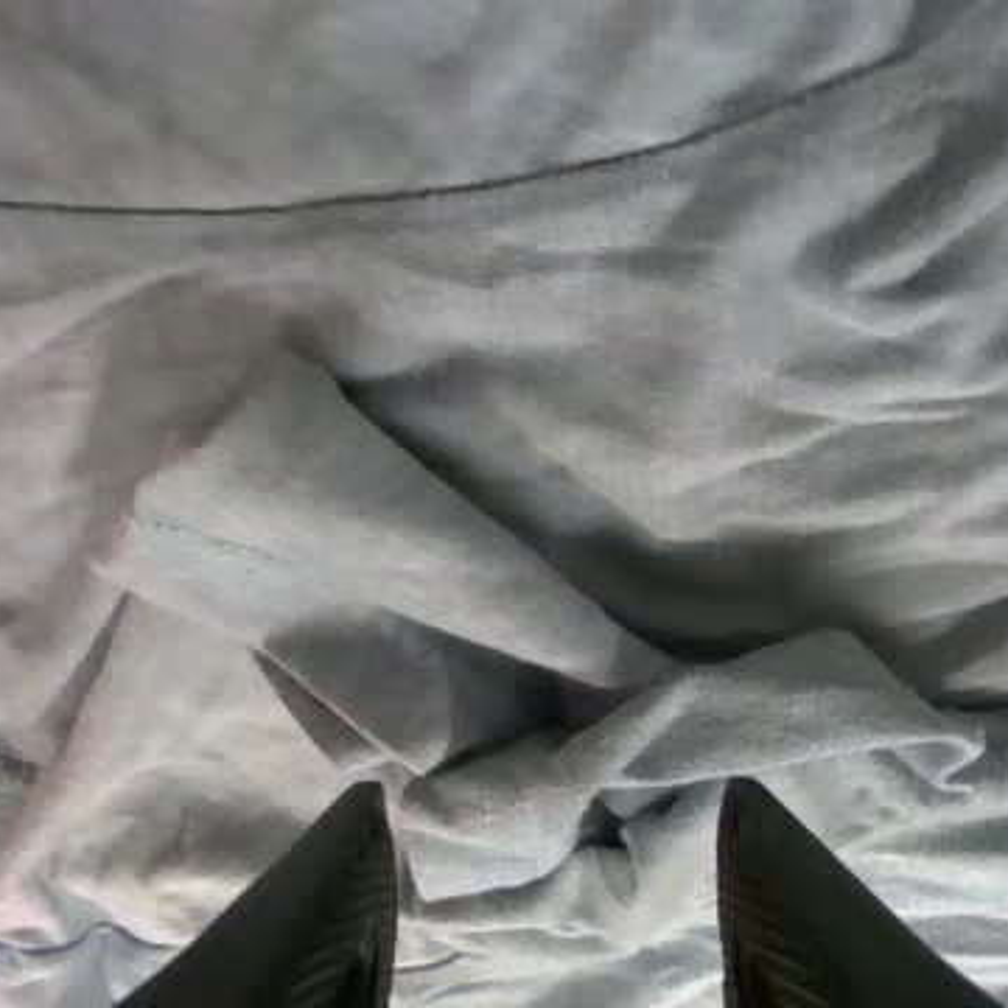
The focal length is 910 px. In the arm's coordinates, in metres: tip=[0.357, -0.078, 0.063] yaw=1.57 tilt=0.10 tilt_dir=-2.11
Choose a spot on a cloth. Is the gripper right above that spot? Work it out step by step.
Cloth: at (539, 410)
Spot straight below the gripper: (585, 578)
Error right in the image ≈ -0.007 m
Error up in the image ≈ 0.029 m
Image right, in the arm's axes = (cos(yaw), sin(yaw)) = (cos(1.57), sin(1.57)) = (0.001, 1.000)
Image up, in the arm's axes = (-sin(yaw), cos(yaw)) = (-1.000, 0.001)
Move = error right × image right + error up × image up = -0.007 × (0.001, 1.000) + 0.029 × (-1.000, 0.001) = (-0.029, -0.007) m
Goal = tip + move = (0.357, -0.078) + (-0.029, -0.007) = (0.328, -0.085) m
Distance to move = √((-0.029)² + (-0.007)²) = 0.030 m
Lined up (within 0.02 m)? 0.030 ≥ 0.02, so no
